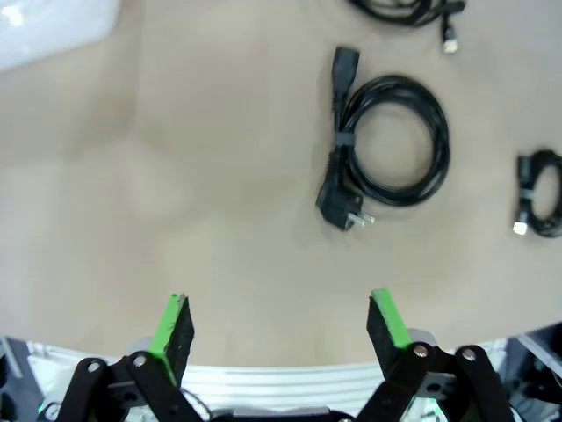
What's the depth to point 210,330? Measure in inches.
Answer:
about 13 in
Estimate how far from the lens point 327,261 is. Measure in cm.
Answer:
about 32 cm
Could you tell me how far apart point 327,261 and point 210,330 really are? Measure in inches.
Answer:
about 6 in
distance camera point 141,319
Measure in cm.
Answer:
about 31 cm
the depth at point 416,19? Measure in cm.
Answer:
about 26 cm
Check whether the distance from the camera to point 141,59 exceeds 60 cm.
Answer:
no
